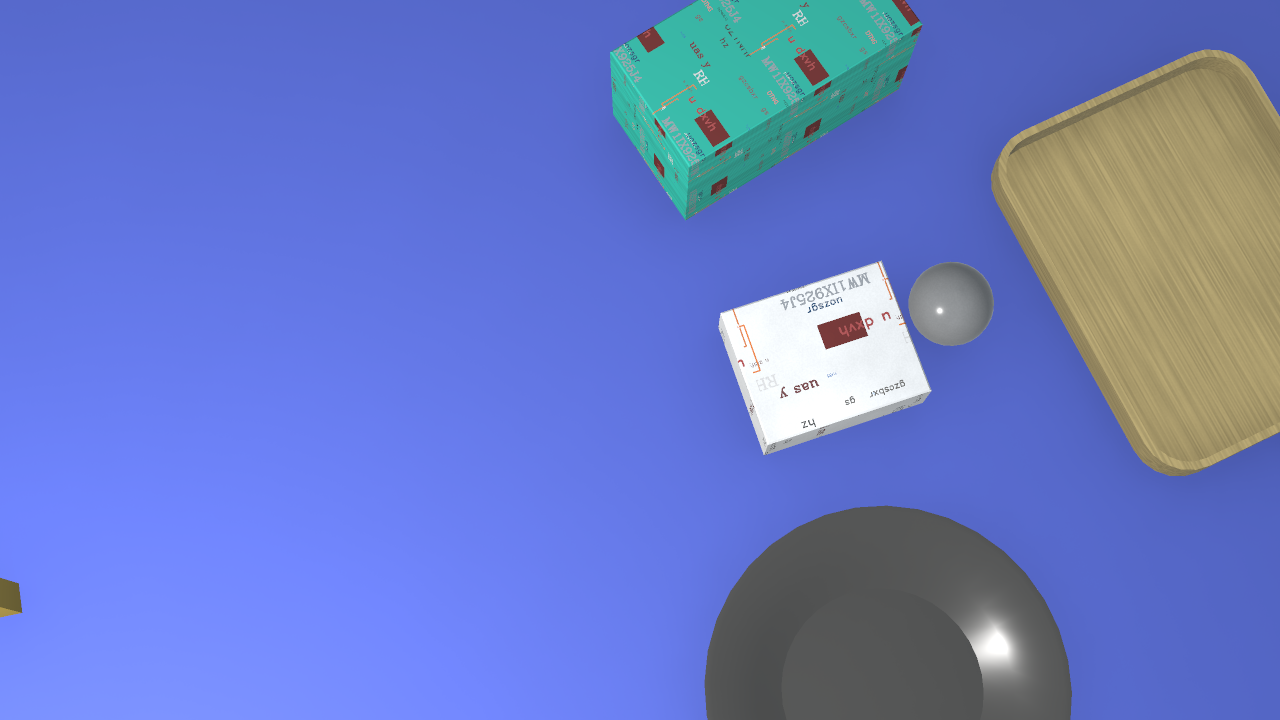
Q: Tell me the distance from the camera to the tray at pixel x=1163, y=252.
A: 83.6 centimetres
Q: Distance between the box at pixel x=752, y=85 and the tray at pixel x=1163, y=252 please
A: 22.4 centimetres
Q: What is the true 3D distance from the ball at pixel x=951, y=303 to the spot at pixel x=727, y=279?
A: 11.1 centimetres
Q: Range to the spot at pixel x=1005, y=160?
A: 83.2 centimetres
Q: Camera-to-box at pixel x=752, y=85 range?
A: 77.7 centimetres
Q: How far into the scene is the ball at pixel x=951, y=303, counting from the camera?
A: 79.3 centimetres
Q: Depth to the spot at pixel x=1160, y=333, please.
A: 82.6 centimetres
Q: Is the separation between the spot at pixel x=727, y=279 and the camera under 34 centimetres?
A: no
